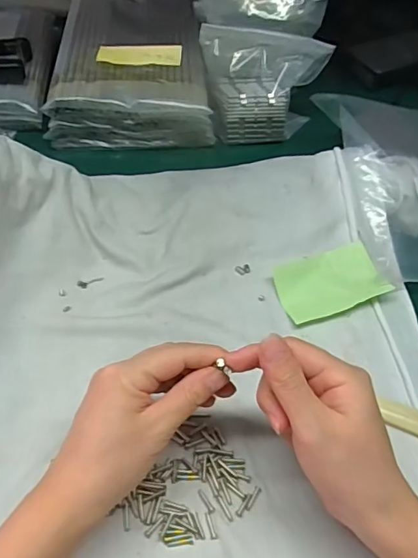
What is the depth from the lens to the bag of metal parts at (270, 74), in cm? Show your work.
Edge pixels: (201, 49), (335, 49)
Actual span parallel to the image plane ≈ 15.5 cm
Span in the image = 335 − 201 = 134 px
Focal length ≈ 480 px
Distance from the camera = focal length × actual span ÷ span in the image = 480 × 15.5 ÷ 134 = 55.5 cm
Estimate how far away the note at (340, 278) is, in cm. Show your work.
Edge pixels: (278, 299), (377, 269)
Actual span parallel to the image plane ≈ 9.3 cm
Span in the image = √((377 − 278)² + (299 − 269)²) = 103 px
Distance from the camera = focal length × actual span ÷ span in the image = 480 × 9.3 ÷ 103 = 43.3 cm
